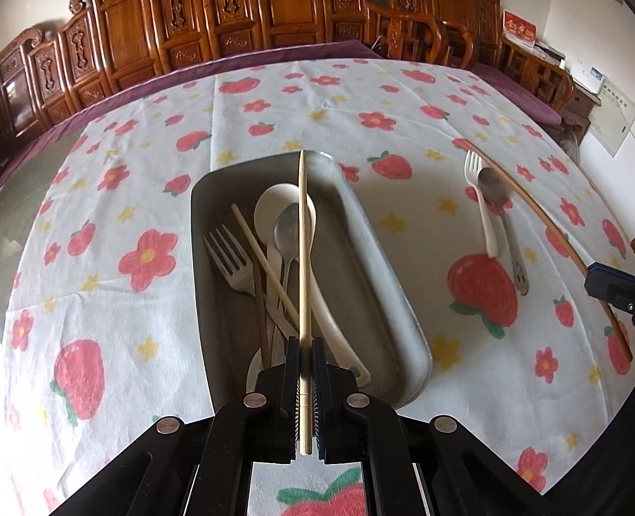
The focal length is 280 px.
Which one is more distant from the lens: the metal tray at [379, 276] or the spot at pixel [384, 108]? the spot at pixel [384, 108]
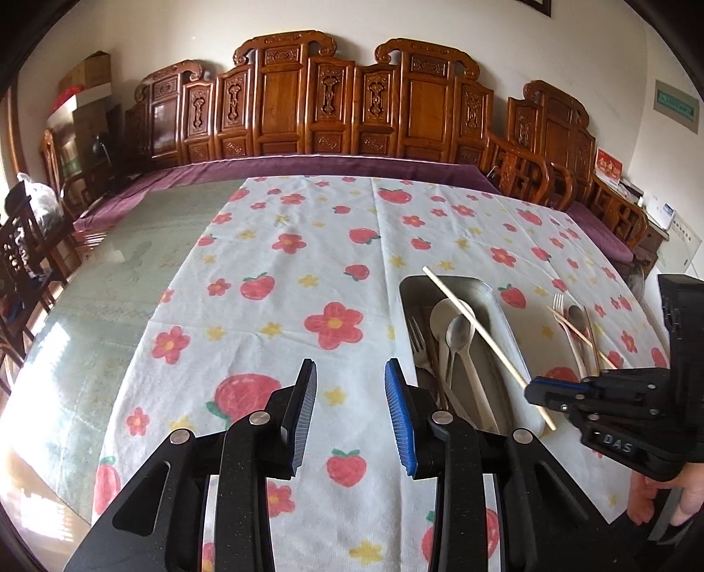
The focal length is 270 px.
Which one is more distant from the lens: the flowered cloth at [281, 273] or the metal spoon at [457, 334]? the flowered cloth
